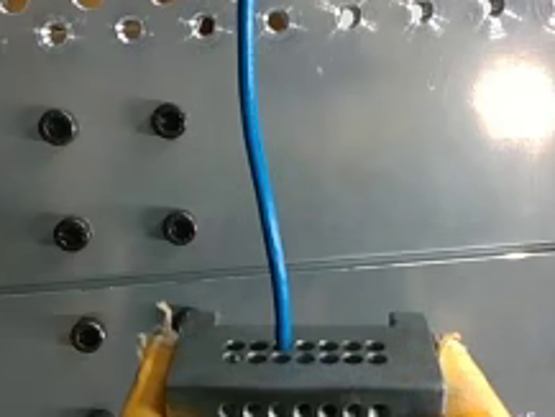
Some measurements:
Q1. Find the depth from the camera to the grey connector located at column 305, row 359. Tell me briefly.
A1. It's roughly 116 mm from the lens.

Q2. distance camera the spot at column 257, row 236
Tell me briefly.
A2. It's roughly 226 mm from the lens.

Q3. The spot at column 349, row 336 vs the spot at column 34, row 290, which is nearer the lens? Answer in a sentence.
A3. It looks like the spot at column 349, row 336 is nearer.

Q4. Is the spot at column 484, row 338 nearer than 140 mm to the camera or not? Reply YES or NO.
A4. NO.

